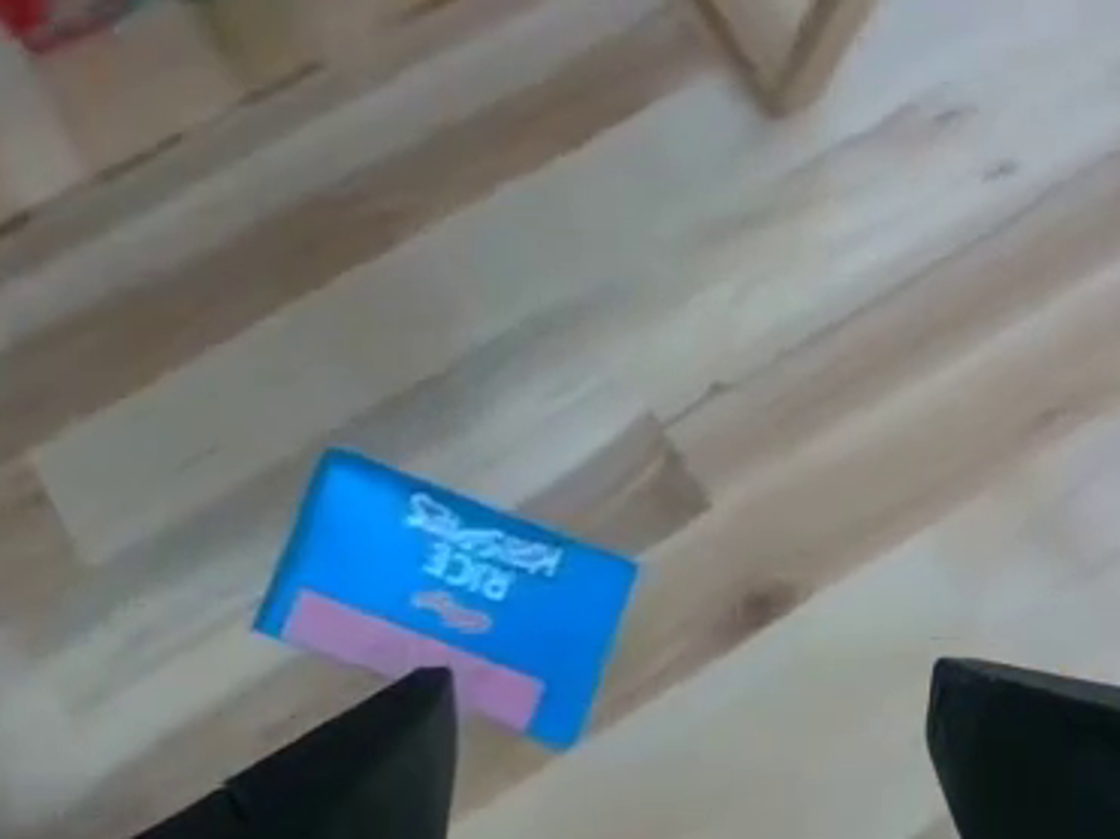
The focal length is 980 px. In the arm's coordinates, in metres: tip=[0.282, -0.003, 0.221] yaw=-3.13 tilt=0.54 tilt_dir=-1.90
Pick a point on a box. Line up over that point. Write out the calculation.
Box: pixel (448, 596)
Spot straight below the gripper: (554, 706)
Offset right in the image ~ -0.023 m
Offset up in the image ~ 0.023 m
Image right, in the arm's axes = (cos(yaw), sin(yaw)) = (cos(-3.13), sin(-3.13)) = (-1.000, -0.012)
Image up, in the arm's axes = (-sin(yaw), cos(yaw)) = (0.012, -1.000)
Move = offset right * image right + offset up * image up = -0.023 * (-1.000, -0.012) + 0.023 * (0.012, -1.000) = (0.023, -0.023) m
Goal = tip + move = (0.282, -0.003) + (0.023, -0.023) = (0.305, -0.026) m
Length of the move = sqrt(0.023**2 + (-0.023)**2) = 0.033 m
Lined up already (within 0.02 m)? 0.033 >= 0.02, so no
